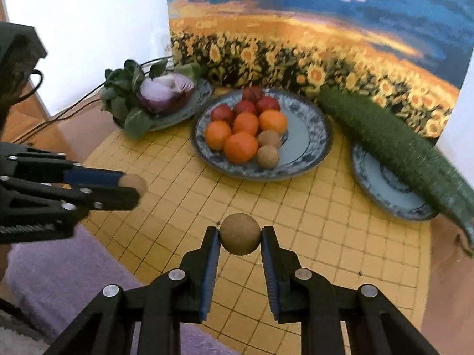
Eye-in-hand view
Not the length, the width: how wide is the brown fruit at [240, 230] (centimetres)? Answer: 2.2 centimetres wide.
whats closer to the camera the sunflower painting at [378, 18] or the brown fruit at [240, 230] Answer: That would be the brown fruit.
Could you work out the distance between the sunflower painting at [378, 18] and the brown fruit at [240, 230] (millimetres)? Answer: About 295 millimetres, straight-line.
